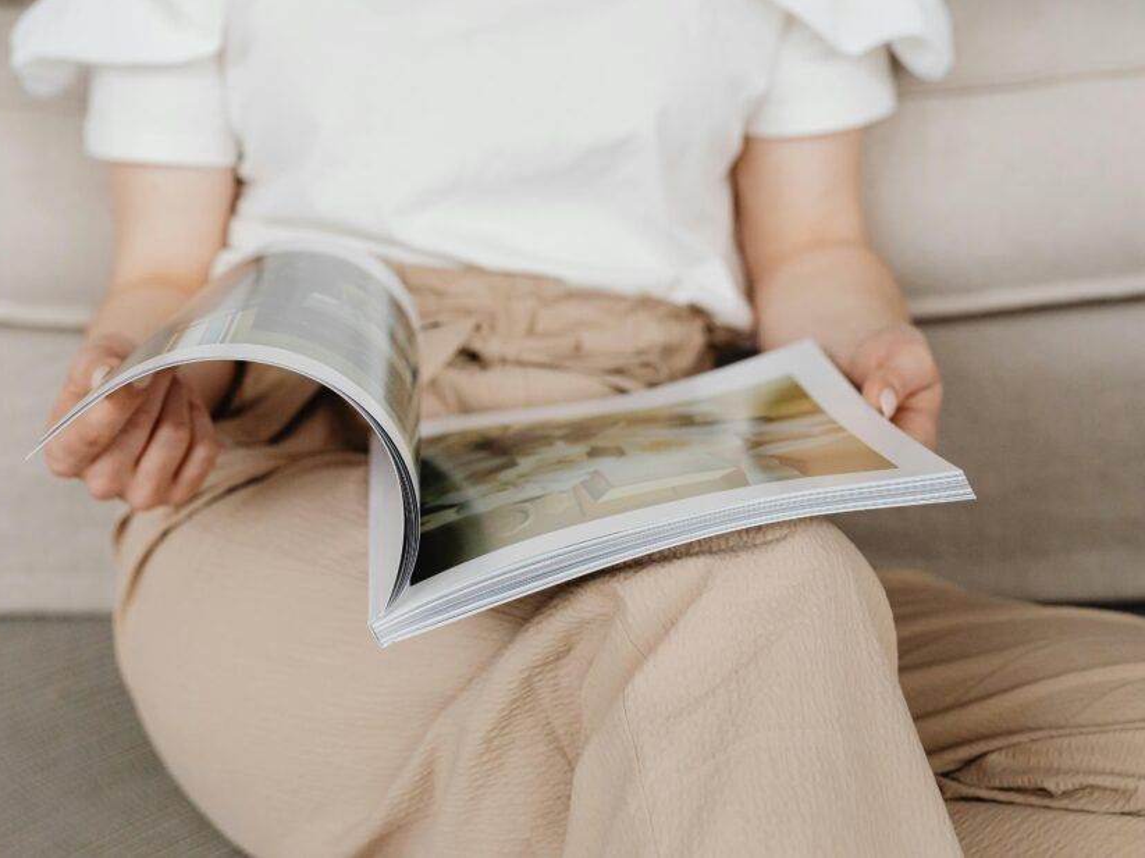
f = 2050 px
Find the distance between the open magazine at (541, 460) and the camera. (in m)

0.983m

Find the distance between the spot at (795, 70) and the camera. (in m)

1.200m

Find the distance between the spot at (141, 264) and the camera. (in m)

1.196m

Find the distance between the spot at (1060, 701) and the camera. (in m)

0.957m

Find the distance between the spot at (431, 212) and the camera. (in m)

1.161m

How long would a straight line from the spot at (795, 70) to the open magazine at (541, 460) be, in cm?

34.8cm

